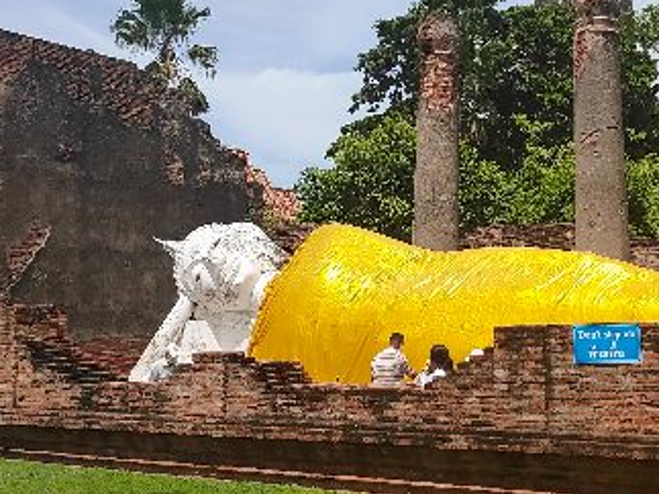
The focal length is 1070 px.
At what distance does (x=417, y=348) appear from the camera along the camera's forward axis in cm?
880

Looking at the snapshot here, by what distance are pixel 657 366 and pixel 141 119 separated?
502 inches

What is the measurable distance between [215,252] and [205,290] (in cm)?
41

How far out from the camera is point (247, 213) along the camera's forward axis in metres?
19.4

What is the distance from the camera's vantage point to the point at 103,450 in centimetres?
997

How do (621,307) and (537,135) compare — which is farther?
(537,135)

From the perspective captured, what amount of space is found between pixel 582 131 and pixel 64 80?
8519 mm

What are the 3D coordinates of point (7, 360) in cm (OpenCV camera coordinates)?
(-302, 106, 1056)

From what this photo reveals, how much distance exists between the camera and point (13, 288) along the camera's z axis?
1578cm

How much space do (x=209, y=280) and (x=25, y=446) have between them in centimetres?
230

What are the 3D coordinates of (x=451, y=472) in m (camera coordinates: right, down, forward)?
(0.86, 1.57, 7.53)

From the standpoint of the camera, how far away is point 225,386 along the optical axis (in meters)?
8.91

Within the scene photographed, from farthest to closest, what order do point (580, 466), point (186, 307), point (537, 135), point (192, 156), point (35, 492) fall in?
1. point (537, 135)
2. point (192, 156)
3. point (186, 307)
4. point (35, 492)
5. point (580, 466)

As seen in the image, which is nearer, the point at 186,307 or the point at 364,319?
the point at 364,319

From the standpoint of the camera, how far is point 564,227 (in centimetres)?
1357

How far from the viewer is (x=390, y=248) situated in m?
9.82

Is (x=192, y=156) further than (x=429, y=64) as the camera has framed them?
Yes

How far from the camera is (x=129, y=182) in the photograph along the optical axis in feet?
57.3

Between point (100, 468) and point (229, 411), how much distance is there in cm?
159

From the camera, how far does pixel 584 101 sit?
12.0 m

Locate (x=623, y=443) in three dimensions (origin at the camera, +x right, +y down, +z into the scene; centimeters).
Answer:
(182, 122, 656)

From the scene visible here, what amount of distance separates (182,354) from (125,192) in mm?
6873

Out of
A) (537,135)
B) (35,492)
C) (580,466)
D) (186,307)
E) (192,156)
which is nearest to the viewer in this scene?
(580,466)
